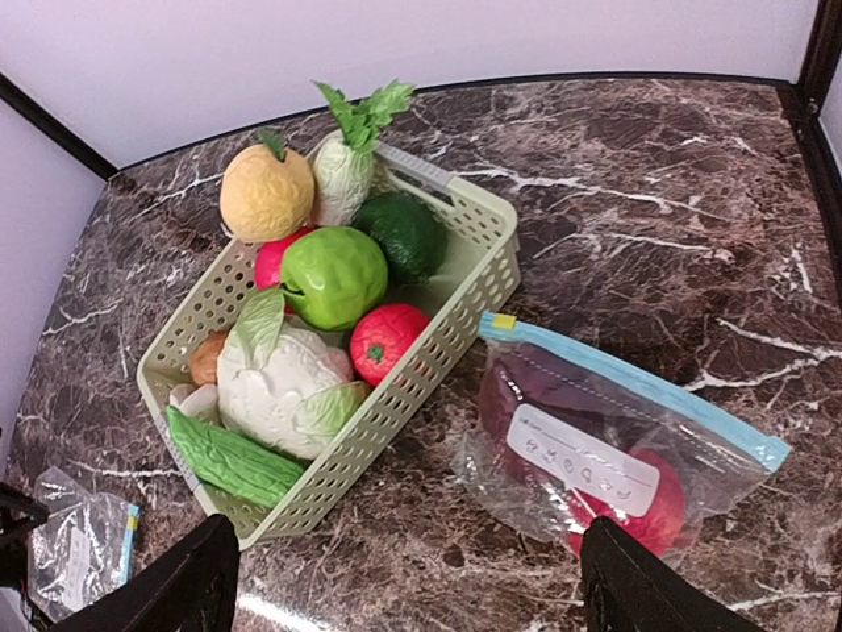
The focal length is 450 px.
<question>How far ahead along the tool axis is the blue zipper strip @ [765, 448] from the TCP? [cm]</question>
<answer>Moving straight along its axis, the tool tip reaches the level of the blue zipper strip @ [765, 448] after 6.5 cm.</answer>
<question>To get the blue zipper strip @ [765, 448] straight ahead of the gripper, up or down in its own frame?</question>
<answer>For pointing at the blue zipper strip @ [765, 448], the required vertical shift in the end effector's frame is down.</answer>
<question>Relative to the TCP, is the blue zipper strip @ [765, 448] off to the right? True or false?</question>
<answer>true</answer>
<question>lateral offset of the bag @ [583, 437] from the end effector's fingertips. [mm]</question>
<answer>The lateral move that lines the hand up with the bag @ [583, 437] is 89 mm right.</answer>
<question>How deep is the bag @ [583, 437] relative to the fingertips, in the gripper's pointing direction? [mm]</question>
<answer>The approach depth from the fingertips to the bag @ [583, 437] is about 105 mm.</answer>
